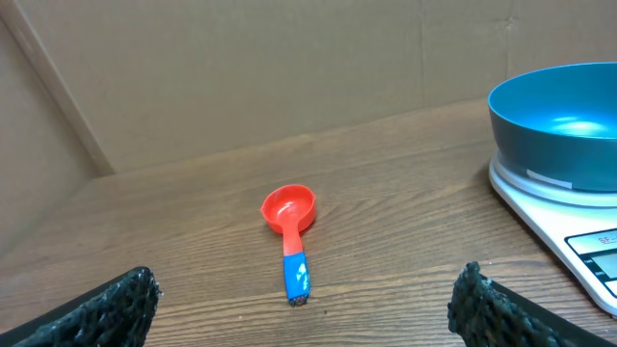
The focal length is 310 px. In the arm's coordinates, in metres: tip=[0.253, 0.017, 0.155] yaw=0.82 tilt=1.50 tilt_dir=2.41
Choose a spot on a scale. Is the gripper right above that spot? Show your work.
Scale: at (571, 216)
Going straight down, the gripper lands: below the picture
Gap right in the picture ≈ 0.202 m
Gap up in the picture ≈ 0.150 m
Picture right, in the arm's axes = (cos(yaw), sin(yaw)) = (cos(0.82), sin(0.82)) = (0.682, 0.731)
Picture up, in the arm's axes = (-sin(yaw), cos(yaw)) = (-0.731, 0.682)
Move = gap right · picture right + gap up · picture up = 0.202 · (0.682, 0.731) + 0.150 · (-0.731, 0.682) = (0.028, 0.250) m
New position = tip + move = (0.253, 0.017) + (0.028, 0.250) = (0.281, 0.267) m
Distance to move = √(0.028² + 0.250²) = 0.252 m
Lined up (within 0.02 m)? 0.252 ≥ 0.02, so no
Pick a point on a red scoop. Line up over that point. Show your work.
Red scoop: at (287, 208)
Going straight down, the gripper lands: below the picture
Gap right in the picture ≈ -0.061 m
Gap up in the picture ≈ 0.248 m
Picture right, in the arm's axes = (cos(yaw), sin(yaw)) = (cos(0.82), sin(0.82)) = (0.682, 0.731)
Picture up, in the arm's axes = (-sin(yaw), cos(yaw)) = (-0.731, 0.682)
Move = gap right · picture right + gap up · picture up = -0.061 · (0.682, 0.731) + 0.248 · (-0.731, 0.682) = (-0.223, 0.125) m
New position = tip + move = (0.253, 0.017) + (-0.223, 0.125) = (0.030, 0.142) m
Distance to move = √((-0.223)² + 0.125²) = 0.256 m
Lined up before the move (within 0.02 m)? 0.256 ≥ 0.02, so no
